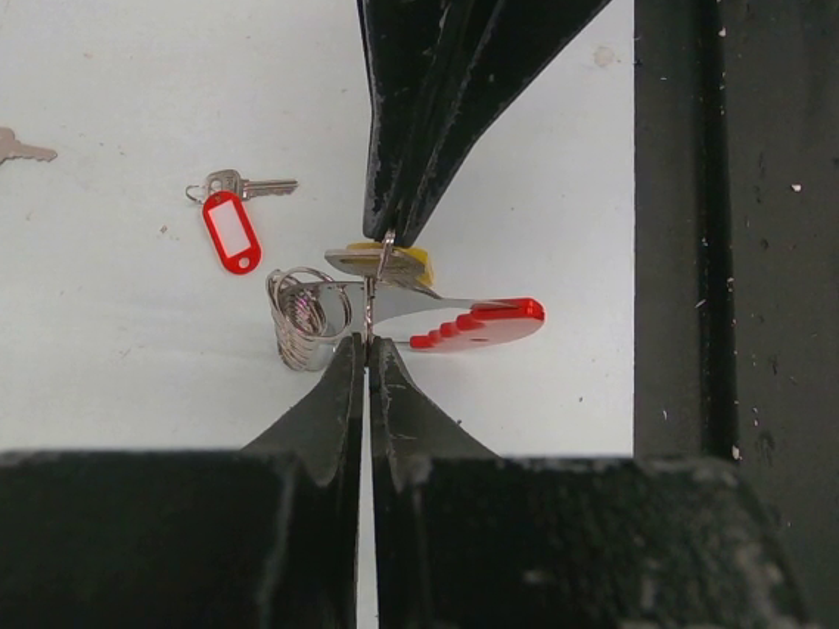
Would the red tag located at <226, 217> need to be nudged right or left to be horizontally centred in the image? right
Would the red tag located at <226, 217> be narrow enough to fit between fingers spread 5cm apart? Yes.
